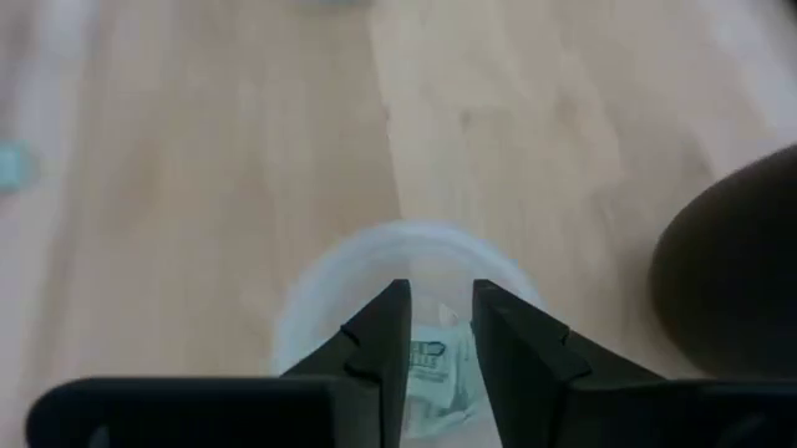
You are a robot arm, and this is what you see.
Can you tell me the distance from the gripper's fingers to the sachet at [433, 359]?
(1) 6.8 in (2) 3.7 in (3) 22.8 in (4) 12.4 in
(2) 3.7 in
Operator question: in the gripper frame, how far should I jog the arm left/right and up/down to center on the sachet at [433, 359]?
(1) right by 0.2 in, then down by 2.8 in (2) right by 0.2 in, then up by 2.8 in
(1) right by 0.2 in, then down by 2.8 in
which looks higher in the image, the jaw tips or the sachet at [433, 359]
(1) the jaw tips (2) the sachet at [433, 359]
(1) the jaw tips
